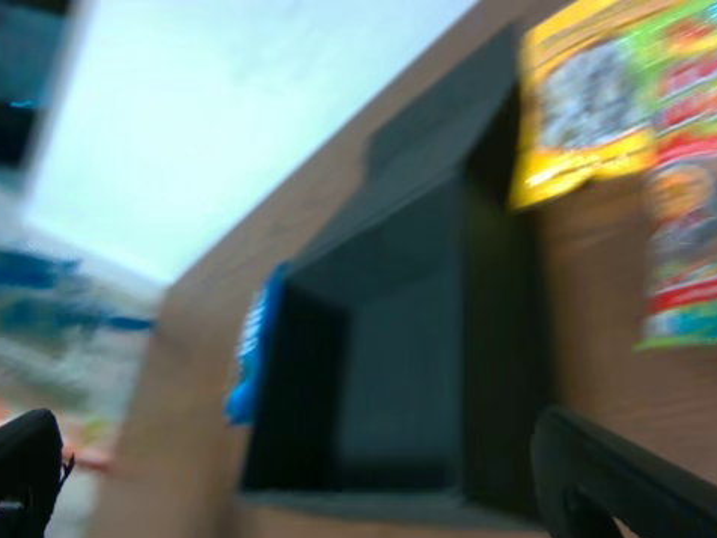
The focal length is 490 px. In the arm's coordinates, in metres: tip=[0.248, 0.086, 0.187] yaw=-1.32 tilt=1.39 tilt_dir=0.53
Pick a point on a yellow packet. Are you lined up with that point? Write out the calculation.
Yellow packet: pixel (586, 133)
Spot straight below the gripper: right of the image
Error right in the image: about 0.056 m, after correcting for the viewing angle (in raw pixels, the point is left of the landing spot)
Error up in the image: about 0.220 m
Image right, in the arm's axes = (cos(yaw), sin(yaw)) = (cos(-1.32), sin(-1.32)) = (0.248, -0.969)
Image up, in the arm's axes = (-sin(yaw), cos(yaw)) = (0.969, 0.248)
Move = error right * image right + error up * image up = 0.056 * (0.248, -0.969) + 0.220 * (0.969, 0.248) = (0.227, 0.000) m
Goal = tip + move = (0.248, 0.086) + (0.227, 0.000) = (0.475, 0.086) m
Distance to move = sqrt(0.227^2 + 0.000^2) = 0.227 m
Lined up (within 0.02 m)? 0.227 >= 0.02, so no
